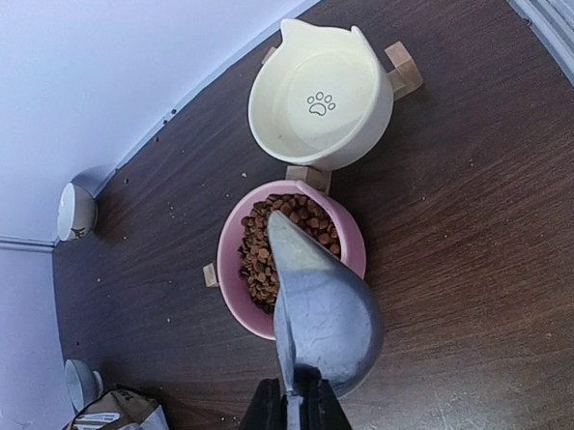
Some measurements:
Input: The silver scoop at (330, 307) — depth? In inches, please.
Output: Roughly 3.7 in from the viewpoint.
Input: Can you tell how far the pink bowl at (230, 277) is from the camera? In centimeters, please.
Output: I'd estimate 28.8 cm.
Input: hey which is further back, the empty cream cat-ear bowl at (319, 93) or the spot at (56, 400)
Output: The spot at (56, 400), I'd say.
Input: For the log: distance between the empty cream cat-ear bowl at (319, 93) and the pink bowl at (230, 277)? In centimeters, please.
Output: It comes to 18.5 cm.
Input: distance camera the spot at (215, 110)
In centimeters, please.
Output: About 40.9 cm from the camera.
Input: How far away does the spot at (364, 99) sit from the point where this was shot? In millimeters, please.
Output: Roughly 254 mm from the viewpoint.
